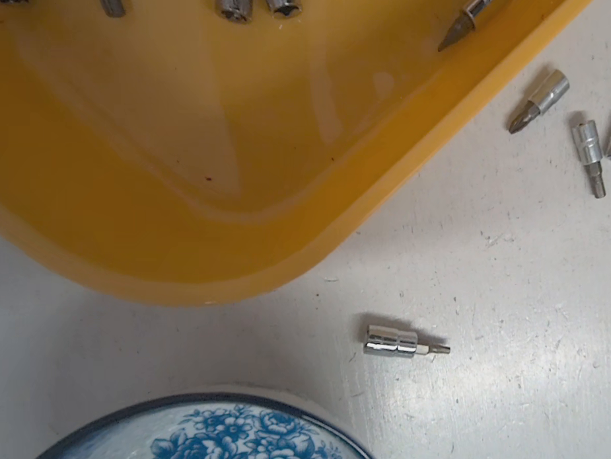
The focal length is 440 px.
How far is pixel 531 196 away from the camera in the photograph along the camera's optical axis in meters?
0.187

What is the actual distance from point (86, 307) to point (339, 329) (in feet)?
0.302

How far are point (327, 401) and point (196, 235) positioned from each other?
0.283ft

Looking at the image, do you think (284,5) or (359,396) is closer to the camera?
(284,5)

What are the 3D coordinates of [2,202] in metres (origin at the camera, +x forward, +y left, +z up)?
(0.129, 0.065, 0.006)

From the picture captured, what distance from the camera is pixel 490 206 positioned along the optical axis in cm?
18.8

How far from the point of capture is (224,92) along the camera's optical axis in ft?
0.613

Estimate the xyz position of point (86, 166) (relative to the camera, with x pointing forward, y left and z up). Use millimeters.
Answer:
(167, 63, 19)

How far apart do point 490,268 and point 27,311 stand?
17.8 cm

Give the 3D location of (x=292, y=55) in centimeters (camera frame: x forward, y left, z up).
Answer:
(18.5, 0.3, 6.4)

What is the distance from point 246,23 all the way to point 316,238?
0.100 m

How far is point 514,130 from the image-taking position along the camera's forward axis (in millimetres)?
180

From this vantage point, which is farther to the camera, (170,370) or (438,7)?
(170,370)

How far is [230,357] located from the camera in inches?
7.86

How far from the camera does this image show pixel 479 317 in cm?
19.4

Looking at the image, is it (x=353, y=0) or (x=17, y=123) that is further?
(x=353, y=0)

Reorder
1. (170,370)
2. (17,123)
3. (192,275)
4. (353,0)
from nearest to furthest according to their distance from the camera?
(192,275)
(17,123)
(353,0)
(170,370)

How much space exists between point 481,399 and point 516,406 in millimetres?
19

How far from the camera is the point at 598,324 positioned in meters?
0.192

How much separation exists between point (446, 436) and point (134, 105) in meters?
0.181

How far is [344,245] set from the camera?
19.3cm

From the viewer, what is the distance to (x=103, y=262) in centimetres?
13.2

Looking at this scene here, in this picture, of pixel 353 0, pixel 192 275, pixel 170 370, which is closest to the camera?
pixel 192 275
